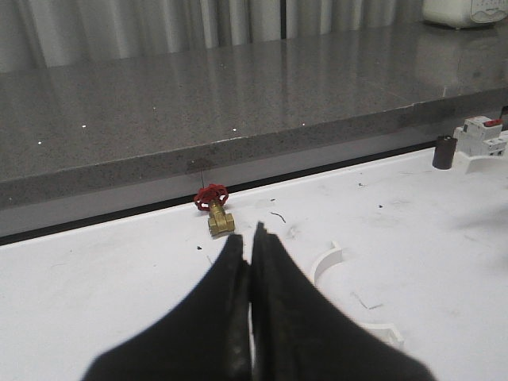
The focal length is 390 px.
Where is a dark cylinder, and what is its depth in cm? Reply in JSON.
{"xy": [445, 143], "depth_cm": 64.1}
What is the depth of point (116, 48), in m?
1.06
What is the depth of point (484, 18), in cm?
113.8
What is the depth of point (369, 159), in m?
0.70
